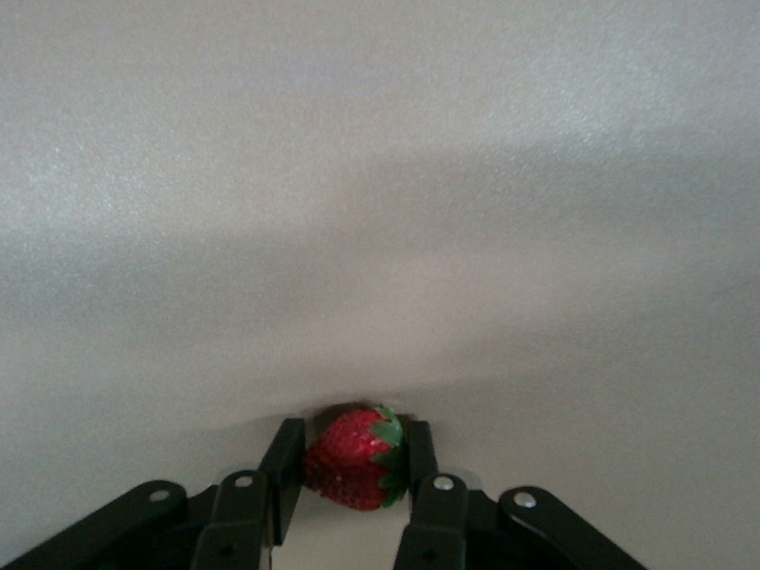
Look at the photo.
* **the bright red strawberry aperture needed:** 3.2 cm
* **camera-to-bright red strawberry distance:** 13.5 cm
